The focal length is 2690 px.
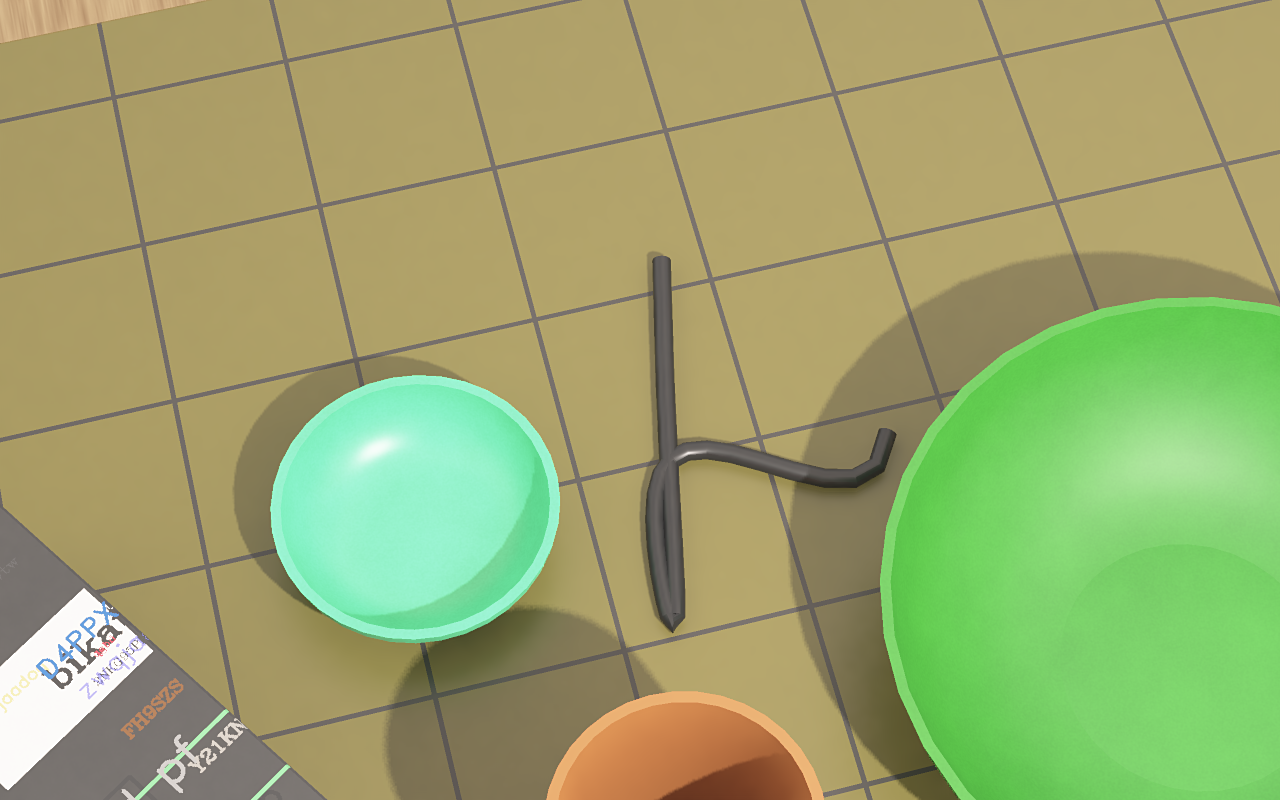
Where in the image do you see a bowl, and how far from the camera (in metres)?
(415, 508), 0.823 metres

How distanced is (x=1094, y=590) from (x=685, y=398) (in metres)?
0.14

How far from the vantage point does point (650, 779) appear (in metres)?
0.76

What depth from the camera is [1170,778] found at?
78.4cm

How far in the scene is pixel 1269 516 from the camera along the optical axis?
2.686ft

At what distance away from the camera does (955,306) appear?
859mm

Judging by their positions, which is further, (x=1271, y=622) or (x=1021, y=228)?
(x=1021, y=228)

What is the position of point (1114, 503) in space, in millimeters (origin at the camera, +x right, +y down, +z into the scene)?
(145, 32, 820)

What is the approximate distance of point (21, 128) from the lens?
889mm

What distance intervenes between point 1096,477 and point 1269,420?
0.06 metres

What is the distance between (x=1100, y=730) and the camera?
2.595 ft

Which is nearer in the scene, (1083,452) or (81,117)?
(1083,452)

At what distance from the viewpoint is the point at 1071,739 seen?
78.9 cm

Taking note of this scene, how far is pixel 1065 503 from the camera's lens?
2.679ft

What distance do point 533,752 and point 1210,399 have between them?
23.0 cm

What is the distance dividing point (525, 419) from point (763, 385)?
0.08m

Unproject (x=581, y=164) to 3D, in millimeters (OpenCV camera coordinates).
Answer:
(-19, -77, 882)
